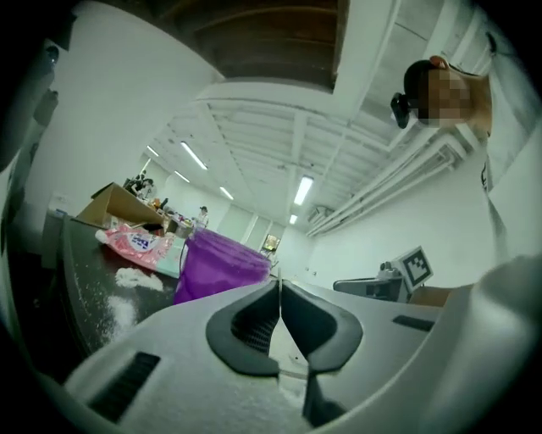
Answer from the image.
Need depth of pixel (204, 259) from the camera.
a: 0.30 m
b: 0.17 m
b
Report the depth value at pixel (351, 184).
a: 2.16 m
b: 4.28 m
a
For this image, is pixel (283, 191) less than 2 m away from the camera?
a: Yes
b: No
b
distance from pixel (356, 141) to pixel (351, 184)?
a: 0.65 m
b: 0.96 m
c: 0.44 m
b
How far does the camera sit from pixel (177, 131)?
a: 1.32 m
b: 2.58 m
b
